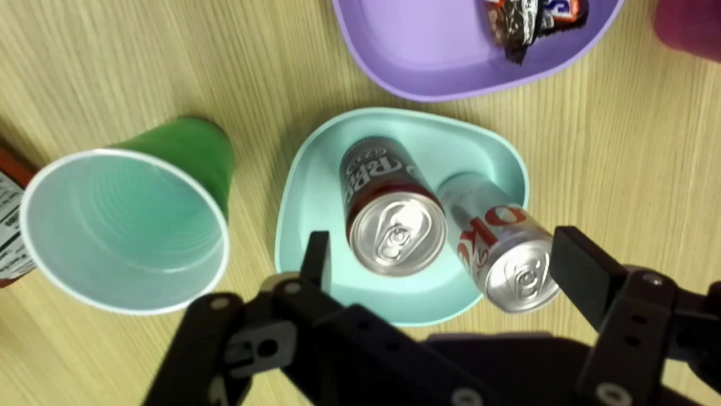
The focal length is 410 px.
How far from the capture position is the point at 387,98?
29.9 cm

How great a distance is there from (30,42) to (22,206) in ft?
0.456

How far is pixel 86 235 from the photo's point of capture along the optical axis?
22.3 centimetres

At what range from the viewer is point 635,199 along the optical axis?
14.33 inches

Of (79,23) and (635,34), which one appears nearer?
(79,23)

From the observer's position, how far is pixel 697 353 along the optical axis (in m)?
0.109

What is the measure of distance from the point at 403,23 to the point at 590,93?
0.157 metres

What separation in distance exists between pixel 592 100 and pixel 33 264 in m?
0.420

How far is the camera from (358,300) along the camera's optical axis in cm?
36.4

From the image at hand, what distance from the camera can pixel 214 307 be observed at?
105mm

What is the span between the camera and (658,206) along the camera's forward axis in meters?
0.370

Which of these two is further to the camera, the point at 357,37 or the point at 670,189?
the point at 670,189

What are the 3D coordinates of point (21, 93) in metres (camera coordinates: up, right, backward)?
(0.069, -0.226, -0.270)

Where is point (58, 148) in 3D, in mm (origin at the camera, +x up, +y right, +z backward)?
(35, -215, -289)

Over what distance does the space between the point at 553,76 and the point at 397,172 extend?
15.9 centimetres

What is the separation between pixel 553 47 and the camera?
284 mm

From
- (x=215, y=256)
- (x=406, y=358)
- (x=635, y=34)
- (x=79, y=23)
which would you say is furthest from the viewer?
(x=635, y=34)

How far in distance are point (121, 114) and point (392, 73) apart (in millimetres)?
188

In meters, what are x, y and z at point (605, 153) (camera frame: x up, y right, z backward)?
(0.037, 0.200, -0.340)

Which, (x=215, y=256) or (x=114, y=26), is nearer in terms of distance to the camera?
(x=215, y=256)

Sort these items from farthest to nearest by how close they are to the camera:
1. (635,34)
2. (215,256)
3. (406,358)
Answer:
(635,34), (215,256), (406,358)

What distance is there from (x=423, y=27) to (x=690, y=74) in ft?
0.709

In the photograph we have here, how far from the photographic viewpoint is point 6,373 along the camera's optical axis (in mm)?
372
